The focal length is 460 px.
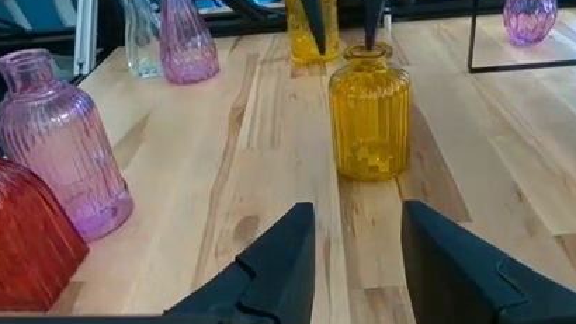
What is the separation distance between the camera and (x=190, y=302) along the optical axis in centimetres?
6.4

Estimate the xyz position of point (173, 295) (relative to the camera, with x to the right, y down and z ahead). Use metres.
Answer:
(-0.068, 0.079, 0.280)

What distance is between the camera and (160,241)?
32.2 centimetres

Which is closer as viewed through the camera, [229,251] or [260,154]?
[229,251]

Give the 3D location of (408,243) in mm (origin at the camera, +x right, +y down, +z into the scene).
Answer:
(26, 17, 97)

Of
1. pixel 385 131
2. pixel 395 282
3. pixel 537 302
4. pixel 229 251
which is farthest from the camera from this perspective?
pixel 385 131

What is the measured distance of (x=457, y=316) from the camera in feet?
0.240

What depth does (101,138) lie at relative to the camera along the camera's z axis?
0.323 m

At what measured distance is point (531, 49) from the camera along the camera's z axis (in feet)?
1.756

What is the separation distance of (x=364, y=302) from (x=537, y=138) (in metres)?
0.227

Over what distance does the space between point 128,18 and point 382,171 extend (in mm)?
402

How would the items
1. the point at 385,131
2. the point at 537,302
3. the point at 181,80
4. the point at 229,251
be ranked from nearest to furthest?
1. the point at 537,302
2. the point at 229,251
3. the point at 385,131
4. the point at 181,80

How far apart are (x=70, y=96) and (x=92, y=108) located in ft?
0.052

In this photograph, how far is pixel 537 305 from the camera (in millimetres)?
59

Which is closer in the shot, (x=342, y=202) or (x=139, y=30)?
(x=342, y=202)

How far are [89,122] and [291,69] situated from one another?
0.299 meters

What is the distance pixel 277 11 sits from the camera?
69.9 cm

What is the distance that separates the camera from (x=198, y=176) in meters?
0.386

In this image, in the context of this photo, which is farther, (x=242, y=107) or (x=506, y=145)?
(x=242, y=107)

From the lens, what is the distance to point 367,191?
341 mm

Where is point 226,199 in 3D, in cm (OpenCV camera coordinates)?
(-4.6, 2.9, 35.4)

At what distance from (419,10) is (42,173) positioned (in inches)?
22.47

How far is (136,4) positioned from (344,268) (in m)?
0.440
